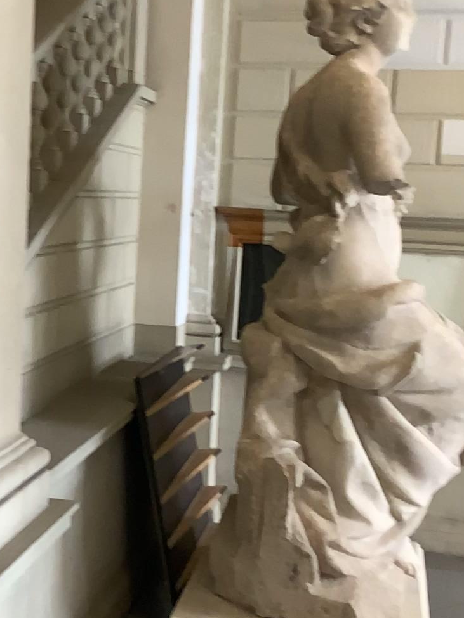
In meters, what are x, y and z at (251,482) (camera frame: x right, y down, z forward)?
(0.09, 0.83, 4.94)

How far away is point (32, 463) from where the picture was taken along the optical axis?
3876 mm

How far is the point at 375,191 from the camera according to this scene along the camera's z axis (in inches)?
190

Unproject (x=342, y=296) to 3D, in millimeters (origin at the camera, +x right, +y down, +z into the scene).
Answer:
(517, -61, 4856)

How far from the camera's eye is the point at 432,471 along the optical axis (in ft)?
16.5

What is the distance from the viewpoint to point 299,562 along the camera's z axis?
4.82 meters

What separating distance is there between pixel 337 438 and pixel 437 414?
0.48 m

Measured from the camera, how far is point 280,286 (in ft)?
16.4

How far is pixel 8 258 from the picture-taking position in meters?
3.16

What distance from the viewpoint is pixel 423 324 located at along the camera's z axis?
4.94 metres

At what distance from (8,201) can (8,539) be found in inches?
44.6

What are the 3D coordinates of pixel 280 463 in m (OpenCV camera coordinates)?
(0.22, 0.73, 4.85)

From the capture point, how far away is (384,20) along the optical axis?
196 inches

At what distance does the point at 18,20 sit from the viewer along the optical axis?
303cm
